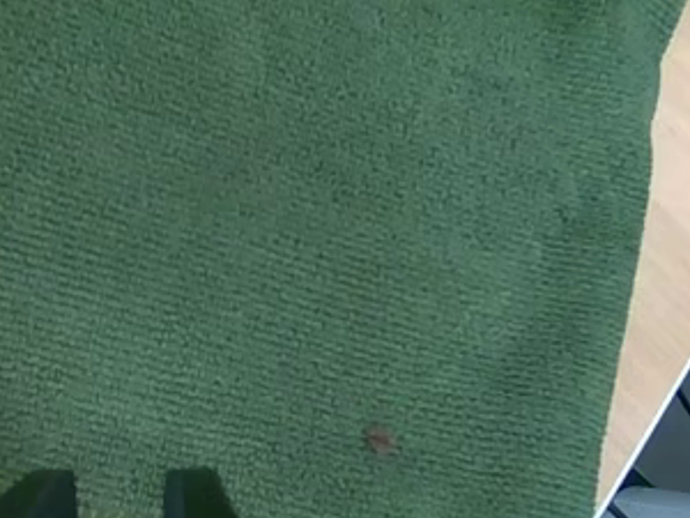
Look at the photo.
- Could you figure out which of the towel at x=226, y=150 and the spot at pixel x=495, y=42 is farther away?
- The spot at pixel x=495, y=42
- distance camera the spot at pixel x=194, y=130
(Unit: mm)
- 194mm
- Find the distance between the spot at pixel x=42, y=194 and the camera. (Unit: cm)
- 17.7cm
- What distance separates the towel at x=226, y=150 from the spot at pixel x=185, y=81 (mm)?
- 18mm
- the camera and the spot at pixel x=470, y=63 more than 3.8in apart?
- Yes
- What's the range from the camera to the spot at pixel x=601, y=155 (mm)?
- 233mm
